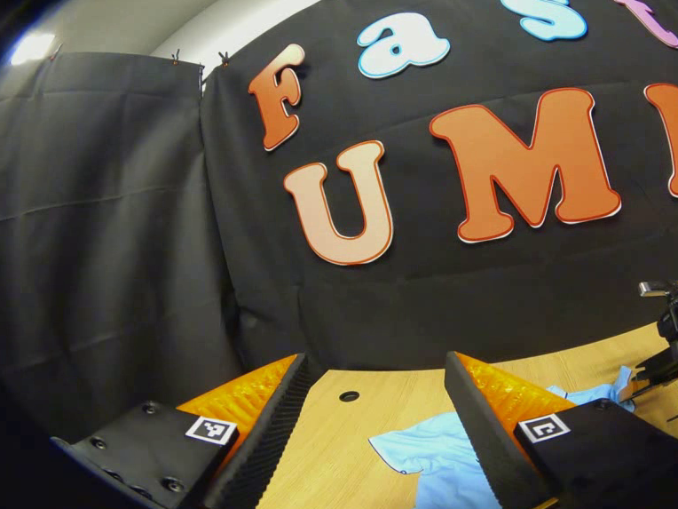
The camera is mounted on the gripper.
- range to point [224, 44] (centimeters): 106.0
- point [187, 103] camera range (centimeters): 109.5
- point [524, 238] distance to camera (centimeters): 50.1
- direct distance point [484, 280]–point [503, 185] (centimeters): 24.1
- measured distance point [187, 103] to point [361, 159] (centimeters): 111.3
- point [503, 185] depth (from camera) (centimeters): 49.4
